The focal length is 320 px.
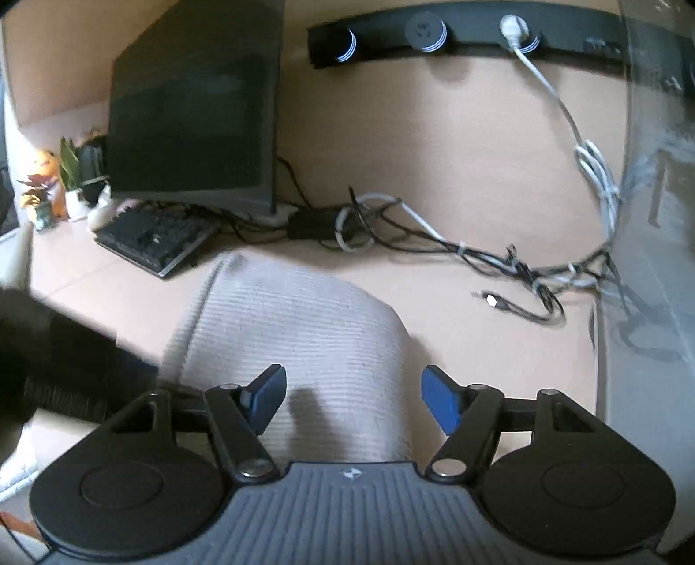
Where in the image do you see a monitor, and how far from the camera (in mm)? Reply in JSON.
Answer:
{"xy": [194, 117], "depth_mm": 421}

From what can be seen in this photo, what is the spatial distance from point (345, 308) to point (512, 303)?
242 mm

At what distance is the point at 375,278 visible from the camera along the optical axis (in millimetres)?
420

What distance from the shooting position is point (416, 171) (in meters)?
0.471

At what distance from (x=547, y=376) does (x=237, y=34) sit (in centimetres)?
52.7

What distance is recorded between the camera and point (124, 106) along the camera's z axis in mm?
577

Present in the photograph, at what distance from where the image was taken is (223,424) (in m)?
0.071

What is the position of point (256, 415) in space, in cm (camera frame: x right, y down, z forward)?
(-3.0, 4.3, 9.8)

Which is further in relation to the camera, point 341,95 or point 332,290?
point 341,95

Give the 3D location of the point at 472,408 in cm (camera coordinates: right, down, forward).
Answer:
(3.4, 3.4, 8.1)

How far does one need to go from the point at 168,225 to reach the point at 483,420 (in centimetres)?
60.0

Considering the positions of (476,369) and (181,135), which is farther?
(181,135)

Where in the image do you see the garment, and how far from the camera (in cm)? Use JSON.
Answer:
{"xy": [295, 326], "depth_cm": 18.1}

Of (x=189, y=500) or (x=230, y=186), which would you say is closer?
(x=189, y=500)

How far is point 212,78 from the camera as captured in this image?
375 mm

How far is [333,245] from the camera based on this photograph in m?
0.522

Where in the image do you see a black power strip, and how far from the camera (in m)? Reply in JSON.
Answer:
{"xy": [459, 34], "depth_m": 0.325}

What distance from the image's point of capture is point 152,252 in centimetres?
46.7

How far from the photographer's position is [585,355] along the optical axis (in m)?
0.260

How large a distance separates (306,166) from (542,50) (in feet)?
1.490
